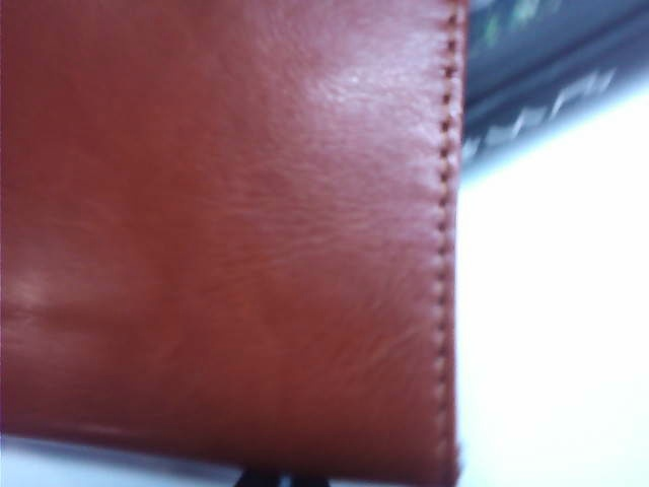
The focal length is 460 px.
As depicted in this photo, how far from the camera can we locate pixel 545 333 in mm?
116

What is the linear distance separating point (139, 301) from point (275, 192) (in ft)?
0.118

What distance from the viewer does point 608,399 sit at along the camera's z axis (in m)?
0.112

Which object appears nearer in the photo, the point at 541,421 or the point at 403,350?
the point at 403,350

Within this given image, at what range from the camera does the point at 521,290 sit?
11.8 cm

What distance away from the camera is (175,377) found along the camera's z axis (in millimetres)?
92

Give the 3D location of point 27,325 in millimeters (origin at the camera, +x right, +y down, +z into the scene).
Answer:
(-64, 18, 99)

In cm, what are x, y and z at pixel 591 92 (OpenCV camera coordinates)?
(5.9, -3.4, 10.5)

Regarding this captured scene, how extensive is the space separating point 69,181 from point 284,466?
0.075 metres

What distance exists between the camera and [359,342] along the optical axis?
0.088 m

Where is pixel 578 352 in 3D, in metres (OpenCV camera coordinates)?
(0.061, 0.027, 0.115)

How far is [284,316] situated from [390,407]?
0.086 feet

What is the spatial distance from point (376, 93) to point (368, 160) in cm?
1.4

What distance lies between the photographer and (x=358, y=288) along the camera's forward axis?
0.299 feet

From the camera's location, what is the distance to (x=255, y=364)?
0.090m

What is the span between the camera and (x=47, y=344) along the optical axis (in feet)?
0.320

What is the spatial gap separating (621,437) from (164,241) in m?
0.116

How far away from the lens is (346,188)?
0.312 feet

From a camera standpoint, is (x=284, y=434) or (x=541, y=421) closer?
(x=284, y=434)

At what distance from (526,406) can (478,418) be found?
12 millimetres
